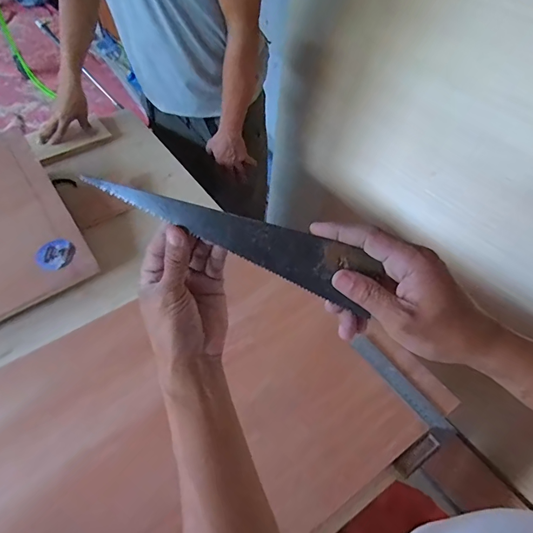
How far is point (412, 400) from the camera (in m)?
0.624
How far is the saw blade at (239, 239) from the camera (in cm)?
31.8
